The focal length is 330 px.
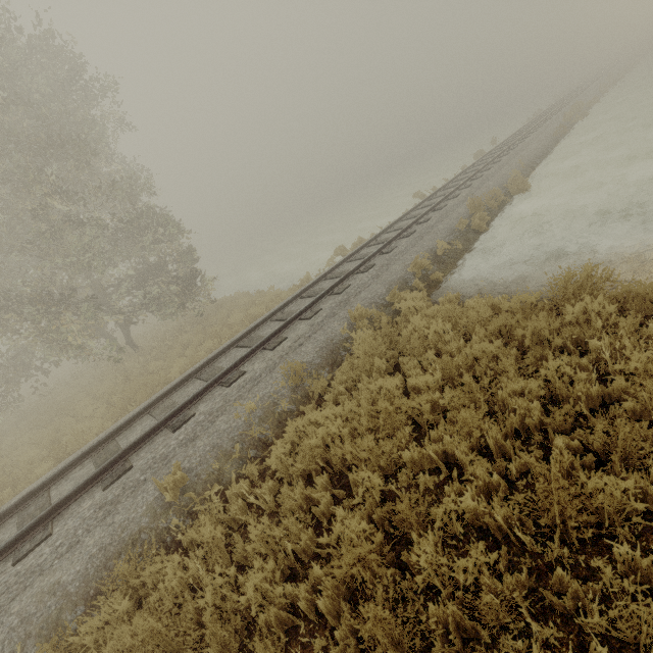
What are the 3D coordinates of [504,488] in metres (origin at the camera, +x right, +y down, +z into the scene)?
(1.87, 1.70, 3.44)

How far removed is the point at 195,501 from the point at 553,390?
17.1 feet

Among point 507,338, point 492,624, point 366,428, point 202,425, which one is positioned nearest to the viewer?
point 492,624

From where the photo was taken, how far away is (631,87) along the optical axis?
94.2 ft

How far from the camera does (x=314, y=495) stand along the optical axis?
13.9ft

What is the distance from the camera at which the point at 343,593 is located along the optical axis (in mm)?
3252

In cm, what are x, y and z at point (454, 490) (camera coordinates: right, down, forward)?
(140, 179, 356)

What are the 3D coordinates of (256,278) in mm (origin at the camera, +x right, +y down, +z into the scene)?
(-5412, -3753, 25281)

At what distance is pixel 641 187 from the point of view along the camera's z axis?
930 centimetres

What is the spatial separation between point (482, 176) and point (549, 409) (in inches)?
604

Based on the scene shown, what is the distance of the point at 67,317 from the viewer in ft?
37.7

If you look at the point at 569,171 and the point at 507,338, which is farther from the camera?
the point at 569,171

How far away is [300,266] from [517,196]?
41.3ft

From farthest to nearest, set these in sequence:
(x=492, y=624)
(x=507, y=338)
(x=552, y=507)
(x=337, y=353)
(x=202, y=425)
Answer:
(x=337, y=353) → (x=202, y=425) → (x=507, y=338) → (x=552, y=507) → (x=492, y=624)

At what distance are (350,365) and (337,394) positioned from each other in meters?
0.69

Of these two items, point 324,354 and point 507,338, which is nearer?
point 507,338

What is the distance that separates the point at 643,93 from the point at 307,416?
34.7 metres

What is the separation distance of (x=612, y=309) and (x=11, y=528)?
10.8m

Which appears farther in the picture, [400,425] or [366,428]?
[366,428]

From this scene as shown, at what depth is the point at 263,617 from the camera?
3.15m

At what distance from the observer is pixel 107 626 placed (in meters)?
3.70

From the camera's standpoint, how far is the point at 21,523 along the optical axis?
5.98 m
